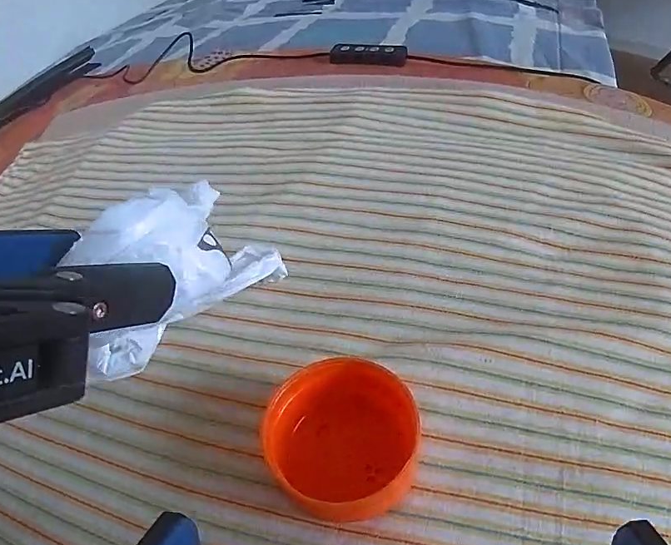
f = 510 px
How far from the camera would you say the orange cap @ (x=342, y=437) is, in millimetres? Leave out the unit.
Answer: 156
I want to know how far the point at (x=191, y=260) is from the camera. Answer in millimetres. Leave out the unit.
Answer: 167
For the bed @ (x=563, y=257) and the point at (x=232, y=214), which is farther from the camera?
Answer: point at (x=232, y=214)
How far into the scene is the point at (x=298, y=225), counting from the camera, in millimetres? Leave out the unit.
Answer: 242
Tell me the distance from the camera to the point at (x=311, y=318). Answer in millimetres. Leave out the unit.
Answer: 201
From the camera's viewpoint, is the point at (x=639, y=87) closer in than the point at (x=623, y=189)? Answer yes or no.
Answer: No.
